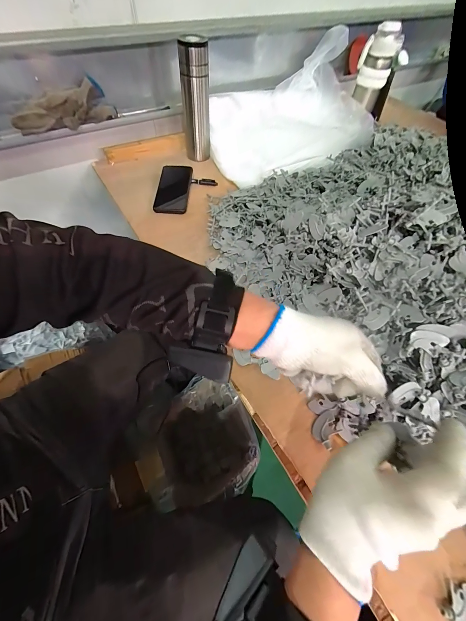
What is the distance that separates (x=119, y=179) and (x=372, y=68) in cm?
80.1

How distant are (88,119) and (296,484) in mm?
821

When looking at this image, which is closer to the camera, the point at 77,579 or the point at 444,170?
the point at 77,579

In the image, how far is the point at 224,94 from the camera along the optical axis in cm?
70.4

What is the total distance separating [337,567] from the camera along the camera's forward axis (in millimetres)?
201

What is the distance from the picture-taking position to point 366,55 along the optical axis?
0.753m

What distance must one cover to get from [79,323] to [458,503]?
905mm

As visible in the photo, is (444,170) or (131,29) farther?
(131,29)

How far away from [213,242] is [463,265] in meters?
0.410

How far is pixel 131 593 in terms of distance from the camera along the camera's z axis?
0.993 feet

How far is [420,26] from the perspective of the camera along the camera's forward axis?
1.022 meters

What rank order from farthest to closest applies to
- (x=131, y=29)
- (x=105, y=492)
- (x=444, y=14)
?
(x=444, y=14), (x=131, y=29), (x=105, y=492)

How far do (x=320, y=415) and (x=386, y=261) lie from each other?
0.251 meters

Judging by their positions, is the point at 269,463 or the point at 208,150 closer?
the point at 208,150

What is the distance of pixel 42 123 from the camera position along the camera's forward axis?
540 mm

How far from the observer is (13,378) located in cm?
54.2

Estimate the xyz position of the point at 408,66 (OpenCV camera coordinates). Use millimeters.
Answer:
(780, -1087, 1136)

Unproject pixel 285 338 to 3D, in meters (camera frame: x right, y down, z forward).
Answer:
(0.052, 0.028, 0.253)

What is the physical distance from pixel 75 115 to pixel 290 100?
0.615 meters

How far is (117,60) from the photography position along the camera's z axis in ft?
2.017

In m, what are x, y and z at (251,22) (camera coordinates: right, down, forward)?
(0.048, -0.747, 0.662)

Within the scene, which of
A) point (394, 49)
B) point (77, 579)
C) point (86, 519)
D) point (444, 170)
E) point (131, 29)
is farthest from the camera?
point (394, 49)

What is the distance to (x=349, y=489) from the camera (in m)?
0.216
